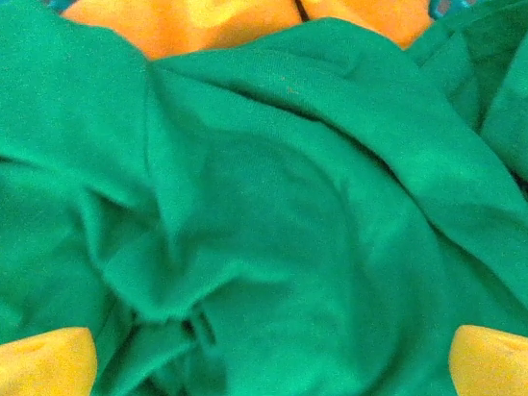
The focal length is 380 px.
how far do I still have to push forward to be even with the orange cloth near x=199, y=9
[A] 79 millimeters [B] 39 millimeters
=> [A]
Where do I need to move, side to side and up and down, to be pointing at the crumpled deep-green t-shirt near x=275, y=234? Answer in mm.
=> right by 1 millimeter, then up by 8 millimeters
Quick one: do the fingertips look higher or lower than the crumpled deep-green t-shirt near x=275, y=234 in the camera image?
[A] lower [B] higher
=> [A]
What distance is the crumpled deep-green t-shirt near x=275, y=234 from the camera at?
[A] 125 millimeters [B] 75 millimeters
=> [A]
